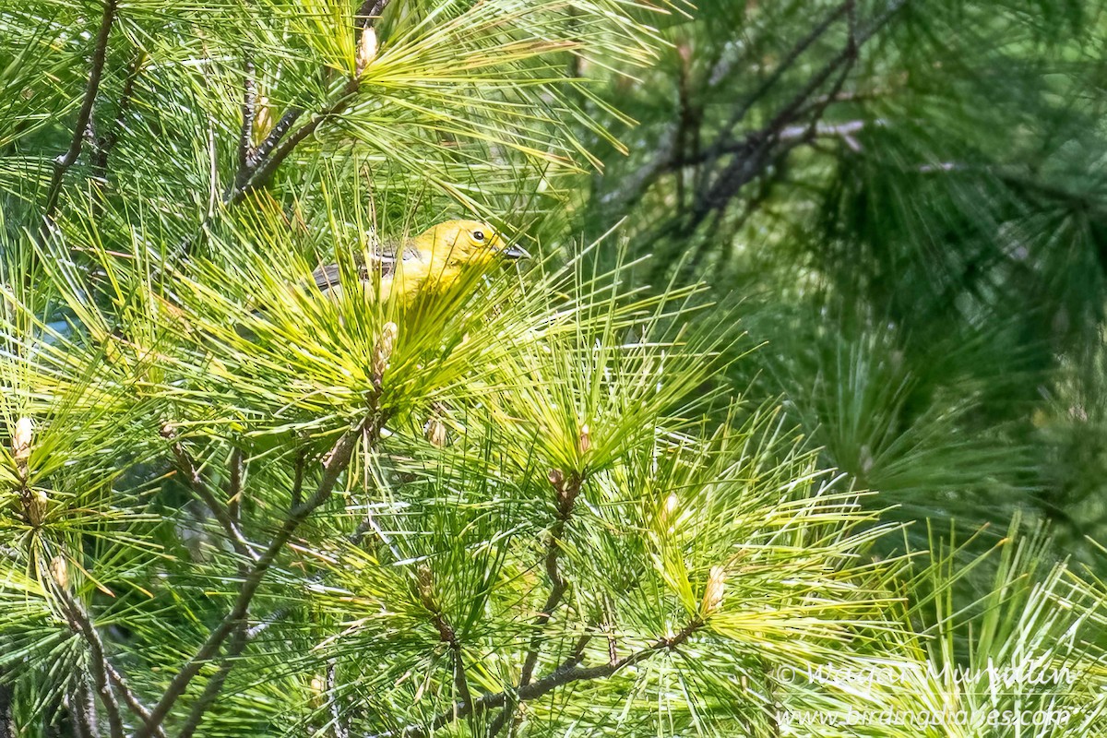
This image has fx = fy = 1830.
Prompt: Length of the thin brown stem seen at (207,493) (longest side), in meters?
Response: 0.080

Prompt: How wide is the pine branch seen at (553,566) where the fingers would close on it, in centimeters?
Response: 0.6

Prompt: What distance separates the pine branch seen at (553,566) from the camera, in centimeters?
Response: 81.1

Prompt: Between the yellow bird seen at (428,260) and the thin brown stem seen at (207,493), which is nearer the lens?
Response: thin brown stem

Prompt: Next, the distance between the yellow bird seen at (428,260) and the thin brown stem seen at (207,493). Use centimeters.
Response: 21.4

